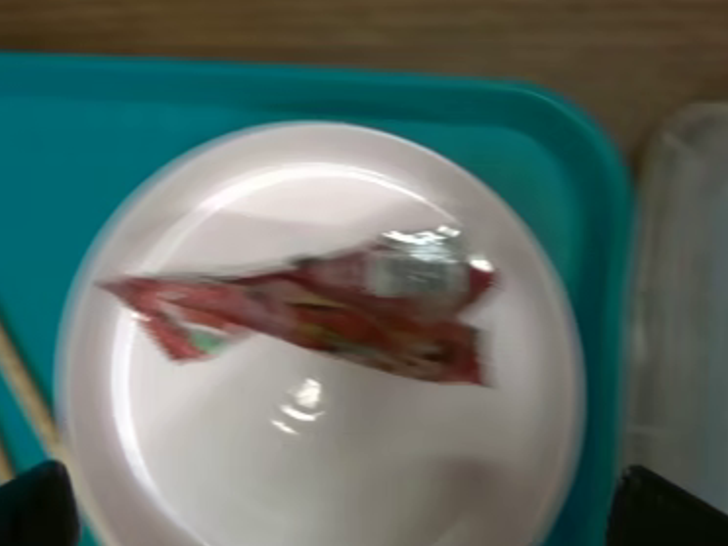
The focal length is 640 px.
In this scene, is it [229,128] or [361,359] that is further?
[229,128]

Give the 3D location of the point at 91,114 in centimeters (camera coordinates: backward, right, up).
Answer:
(-26.2, -11.5, 6.7)

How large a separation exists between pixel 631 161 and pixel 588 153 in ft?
0.064

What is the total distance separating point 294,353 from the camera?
24.4 centimetres

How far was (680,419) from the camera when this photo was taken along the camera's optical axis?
0.762 feet

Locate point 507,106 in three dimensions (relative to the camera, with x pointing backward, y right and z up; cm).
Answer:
(-23.5, 5.3, 6.1)

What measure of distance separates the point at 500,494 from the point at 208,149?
163 millimetres

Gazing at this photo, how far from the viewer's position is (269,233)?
9.64 inches

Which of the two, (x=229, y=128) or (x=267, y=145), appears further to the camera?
(x=229, y=128)

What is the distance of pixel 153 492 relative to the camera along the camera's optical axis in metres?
0.242

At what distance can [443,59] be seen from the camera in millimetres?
250

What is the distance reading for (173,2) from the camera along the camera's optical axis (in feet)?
0.865

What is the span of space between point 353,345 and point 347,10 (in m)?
0.136

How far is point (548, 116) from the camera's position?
0.232m

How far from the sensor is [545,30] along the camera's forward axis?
0.812 feet

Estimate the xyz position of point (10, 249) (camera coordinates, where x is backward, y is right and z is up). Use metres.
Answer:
(-0.261, -0.149, 0.010)

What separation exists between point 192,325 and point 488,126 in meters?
0.137

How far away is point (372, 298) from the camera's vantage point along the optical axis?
0.229 m

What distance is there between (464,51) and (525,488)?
6.49 inches

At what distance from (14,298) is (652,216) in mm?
253
